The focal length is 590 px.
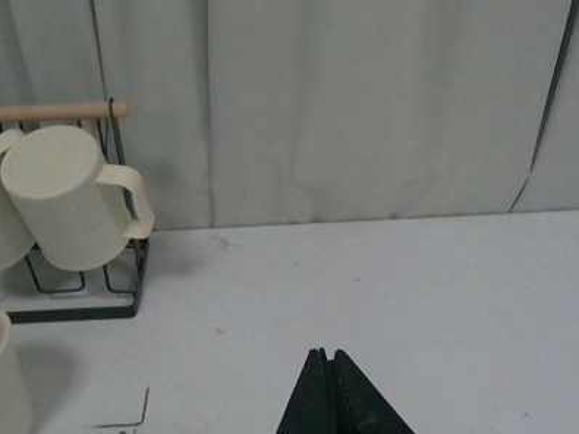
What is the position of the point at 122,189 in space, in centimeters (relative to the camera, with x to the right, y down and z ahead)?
(-13.7, -2.2, 47.1)

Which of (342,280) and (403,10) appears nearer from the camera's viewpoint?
(403,10)

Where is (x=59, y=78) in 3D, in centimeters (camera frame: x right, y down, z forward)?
(-20.4, -12.3, 50.8)

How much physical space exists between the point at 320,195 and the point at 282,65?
0.514 ft

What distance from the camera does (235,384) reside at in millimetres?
445

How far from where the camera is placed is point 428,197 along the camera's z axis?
64.5 cm

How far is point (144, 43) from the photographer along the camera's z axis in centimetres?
50.2

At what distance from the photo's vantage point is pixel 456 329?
0.507m

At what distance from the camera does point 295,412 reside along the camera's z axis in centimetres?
8.0

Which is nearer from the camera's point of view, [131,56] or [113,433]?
[113,433]

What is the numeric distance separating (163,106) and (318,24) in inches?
6.25

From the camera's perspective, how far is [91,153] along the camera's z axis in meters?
0.429

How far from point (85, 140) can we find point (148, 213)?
7.6cm

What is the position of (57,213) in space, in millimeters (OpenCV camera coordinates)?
(-171, -3, 421)

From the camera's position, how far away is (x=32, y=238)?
1.583ft

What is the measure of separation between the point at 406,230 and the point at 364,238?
50 millimetres

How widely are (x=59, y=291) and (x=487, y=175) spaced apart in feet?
1.476

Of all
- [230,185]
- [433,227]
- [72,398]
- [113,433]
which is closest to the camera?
[113,433]

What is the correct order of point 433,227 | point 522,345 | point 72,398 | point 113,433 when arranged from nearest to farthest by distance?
1. point 113,433
2. point 72,398
3. point 522,345
4. point 433,227

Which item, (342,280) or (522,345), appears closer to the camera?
(522,345)

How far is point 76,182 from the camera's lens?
1.358 feet

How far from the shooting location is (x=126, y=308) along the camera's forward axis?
1.665 feet

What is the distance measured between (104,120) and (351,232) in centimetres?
28.7
